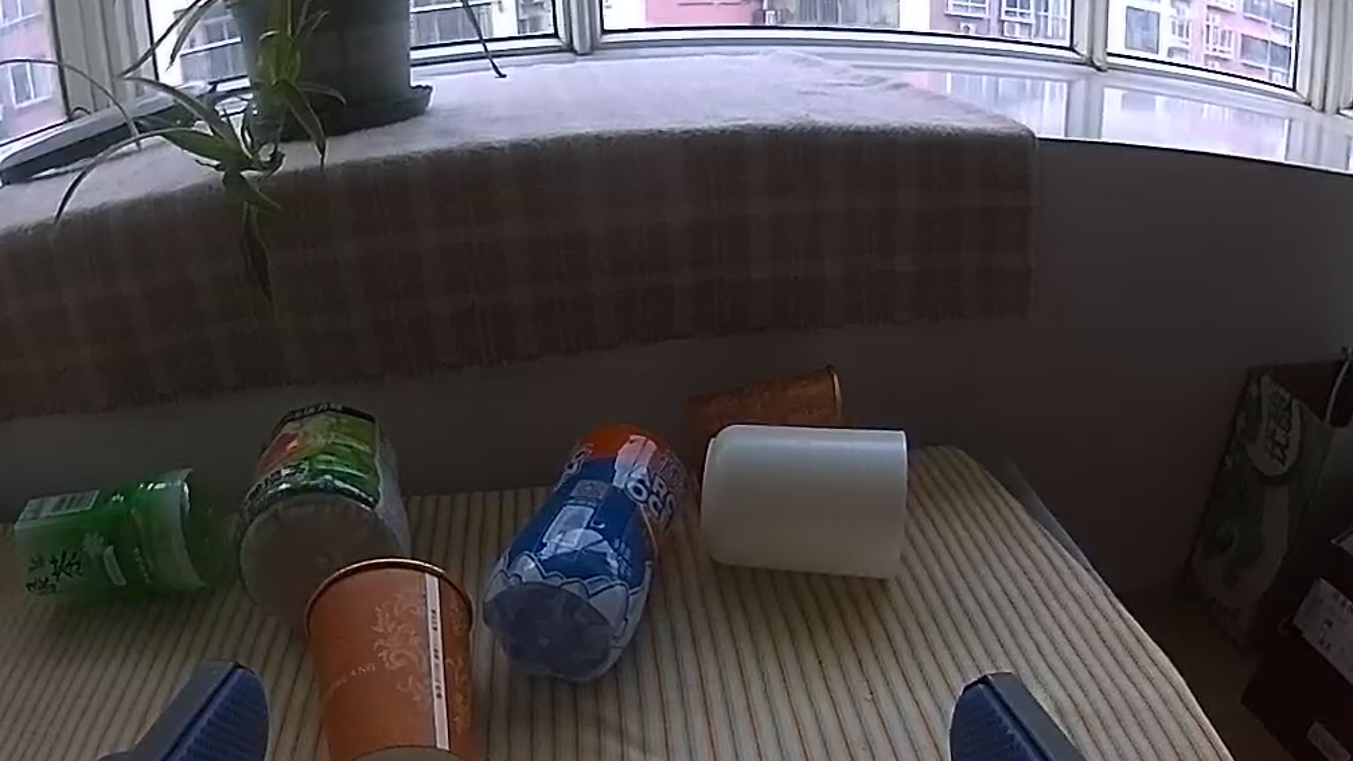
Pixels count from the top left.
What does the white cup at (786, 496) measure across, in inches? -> ~2.7 inches
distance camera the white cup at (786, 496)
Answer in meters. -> ~0.379 meters
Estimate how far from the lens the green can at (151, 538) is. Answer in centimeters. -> ~37.6 centimeters
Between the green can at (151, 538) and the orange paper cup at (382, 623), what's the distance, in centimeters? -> ~16.4 centimeters
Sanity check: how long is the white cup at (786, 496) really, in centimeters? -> ~9.6 centimeters
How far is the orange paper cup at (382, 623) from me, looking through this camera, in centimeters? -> ~30.3 centimeters
